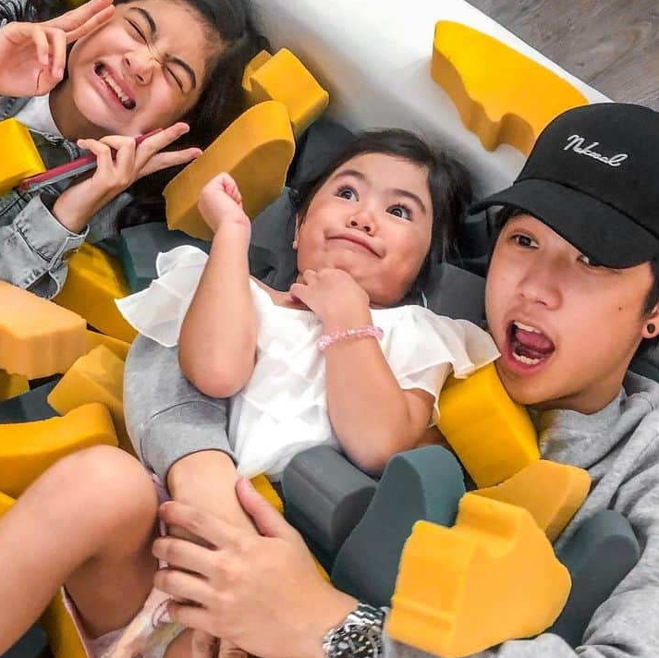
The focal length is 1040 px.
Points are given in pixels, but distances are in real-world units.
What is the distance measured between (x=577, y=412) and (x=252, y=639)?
0.43 meters

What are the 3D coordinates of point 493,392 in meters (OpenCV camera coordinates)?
(0.16, 0.06, 1.04)

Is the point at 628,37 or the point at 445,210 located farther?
the point at 628,37

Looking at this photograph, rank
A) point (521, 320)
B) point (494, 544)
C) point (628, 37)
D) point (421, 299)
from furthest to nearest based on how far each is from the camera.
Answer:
1. point (628, 37)
2. point (421, 299)
3. point (521, 320)
4. point (494, 544)

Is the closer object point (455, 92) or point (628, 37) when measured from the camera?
point (455, 92)

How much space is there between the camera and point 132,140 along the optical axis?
4.31ft

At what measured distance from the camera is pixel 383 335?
111 centimetres

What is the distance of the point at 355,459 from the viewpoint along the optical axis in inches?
40.8

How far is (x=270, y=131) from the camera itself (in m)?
1.29

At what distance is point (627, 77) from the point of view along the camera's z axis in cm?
173

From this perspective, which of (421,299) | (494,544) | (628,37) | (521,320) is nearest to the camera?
(494,544)

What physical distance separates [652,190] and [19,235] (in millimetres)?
743

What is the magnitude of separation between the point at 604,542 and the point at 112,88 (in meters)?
0.84

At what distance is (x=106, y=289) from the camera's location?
1.35m

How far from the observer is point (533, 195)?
106cm

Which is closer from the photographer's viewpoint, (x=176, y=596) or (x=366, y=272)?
(x=176, y=596)

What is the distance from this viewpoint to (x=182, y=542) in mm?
931

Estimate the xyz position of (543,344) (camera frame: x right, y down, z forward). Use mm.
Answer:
(218, 16, 1067)

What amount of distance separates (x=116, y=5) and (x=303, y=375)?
0.63 metres

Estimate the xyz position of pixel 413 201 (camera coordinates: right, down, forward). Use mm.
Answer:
(95, -145, 1193)

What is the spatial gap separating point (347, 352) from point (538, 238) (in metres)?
0.23

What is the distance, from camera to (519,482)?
95cm

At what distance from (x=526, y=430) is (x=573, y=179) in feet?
0.85
